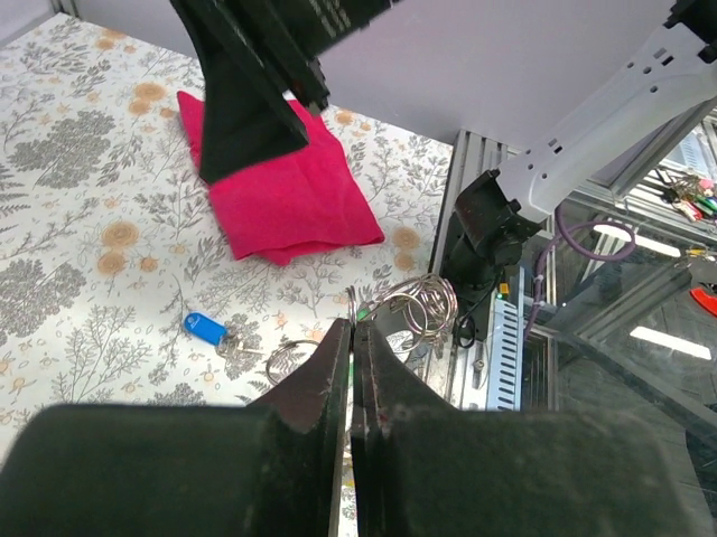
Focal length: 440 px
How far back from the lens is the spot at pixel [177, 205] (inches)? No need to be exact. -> approx. 22 inches
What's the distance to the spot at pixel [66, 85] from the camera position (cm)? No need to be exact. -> approx. 63 centimeters
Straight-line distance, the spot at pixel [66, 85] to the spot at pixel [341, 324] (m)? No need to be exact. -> approx. 0.72 meters
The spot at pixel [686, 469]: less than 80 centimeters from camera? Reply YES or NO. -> YES
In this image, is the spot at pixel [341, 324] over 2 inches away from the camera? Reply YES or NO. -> YES
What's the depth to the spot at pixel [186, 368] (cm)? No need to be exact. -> approx. 44 centimeters
